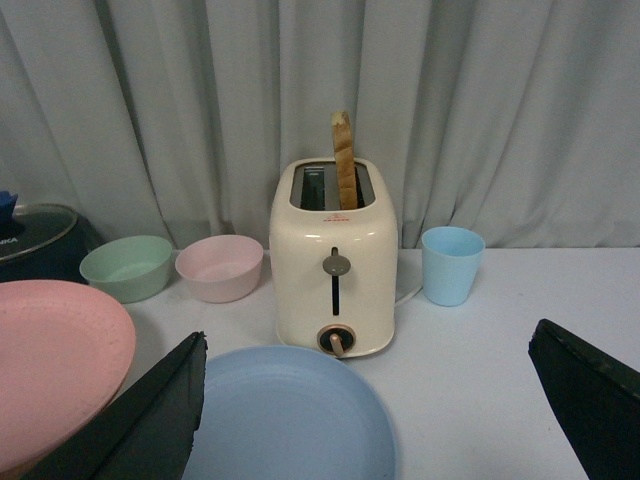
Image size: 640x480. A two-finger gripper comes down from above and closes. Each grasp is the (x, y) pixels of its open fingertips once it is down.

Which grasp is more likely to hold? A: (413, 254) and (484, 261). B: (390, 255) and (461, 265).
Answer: A

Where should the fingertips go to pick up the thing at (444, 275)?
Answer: [[413, 252], [486, 266]]

